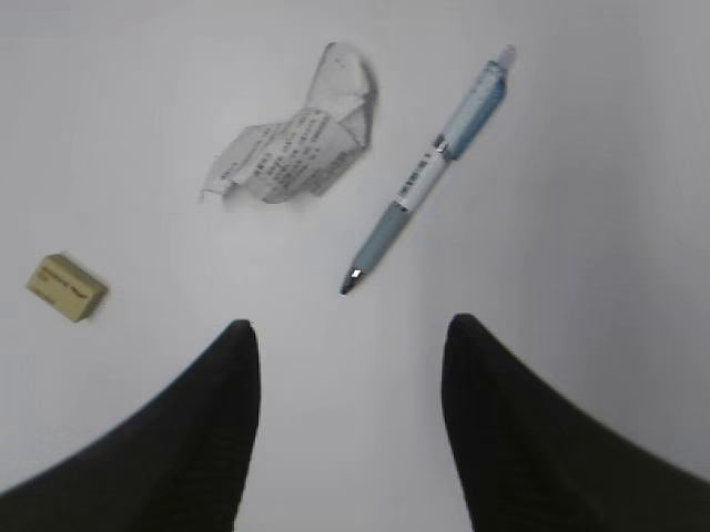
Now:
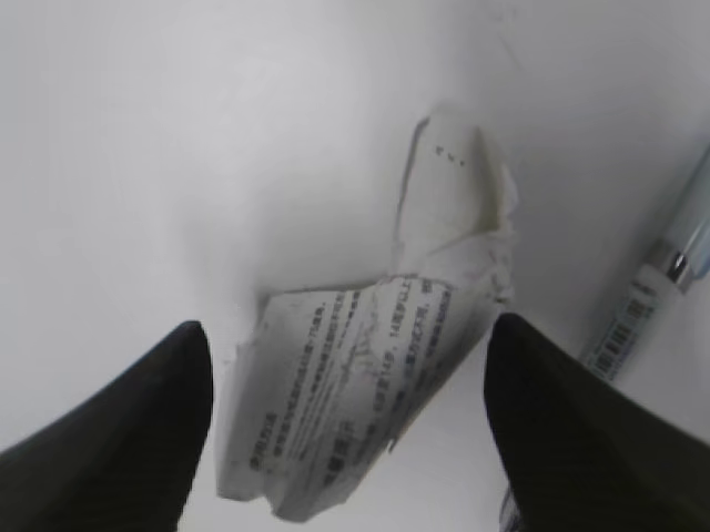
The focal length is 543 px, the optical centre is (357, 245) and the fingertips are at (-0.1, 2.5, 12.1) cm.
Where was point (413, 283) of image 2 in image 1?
[311, 110]
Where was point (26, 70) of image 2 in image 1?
out of view
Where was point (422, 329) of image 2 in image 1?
[311, 127]
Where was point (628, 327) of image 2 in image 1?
[416, 172]
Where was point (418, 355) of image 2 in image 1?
[308, 137]
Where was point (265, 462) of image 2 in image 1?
[228, 177]
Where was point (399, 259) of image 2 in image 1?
[308, 103]
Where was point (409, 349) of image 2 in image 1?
[303, 134]
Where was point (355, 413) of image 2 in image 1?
[273, 151]
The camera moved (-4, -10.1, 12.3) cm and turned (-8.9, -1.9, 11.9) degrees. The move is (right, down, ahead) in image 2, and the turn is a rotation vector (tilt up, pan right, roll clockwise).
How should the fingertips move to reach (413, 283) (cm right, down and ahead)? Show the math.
In image 1: (311, 110)
Lens distortion: small
With the camera's turn undone = (311, 110) rotated by (8.9, 1.9, -11.9) degrees = (290, 29)
Shift in y = 29 - 283 = -254 px
Pixels from centre = 29 - 245 = -216 px
Depth = (focal length * move down - pixels from centre * move ahead) / shift = (543 * (-10.1) - (-216) * 12.3) / (-254) = (-5484.3 - (-2656.8)) / (-254) = -2827.5 / (-254) = 11.1 cm
Right of the camera = (x - centre x) * depth / focal length = (413 - 357) * 11.1 / 543 = 1.1 cm
Down from the camera = (y - centre y) * depth / focal length = (283 - 245) * 11.1 / 543 = 0.8 cm
From the fingertips = (right, down, depth) - fingertips = (1.1, 0.8, 11.1) - (-0.1, 2.5, 12.1) = (1.2, -1.7, -1.0) cm
Between the fingers? no
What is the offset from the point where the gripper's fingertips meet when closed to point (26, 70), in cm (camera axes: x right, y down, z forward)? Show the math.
In image 1: out of view, so can't triangulate
Depth ~ 12.6 cm
Right of the camera = (x - centre x) * depth / focal length = (26 - 357) * 12.6 / 543 = -7.7 cm
Down from the camera = (y - centre y) * depth / focal length = (70 - 245) * 12.6 / 543 = -4.1 cm
From the fingertips = (right, down, depth) - fingertips = (-7.7, -4.1, 12.6) - (-0.1, 2.5, 12.1) = (-7.6, -6.6, 0.5) cm
Between the fingers? no
